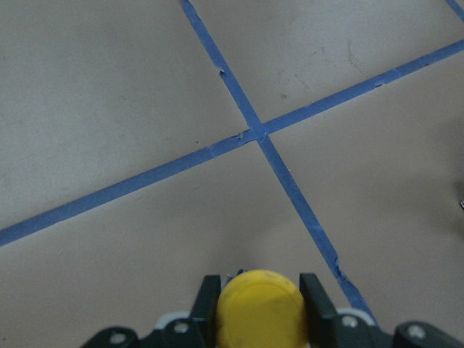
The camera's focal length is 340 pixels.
1. Is the yellow cap less than 4cm from the gripper's fingertips? Reply YES or NO.
YES
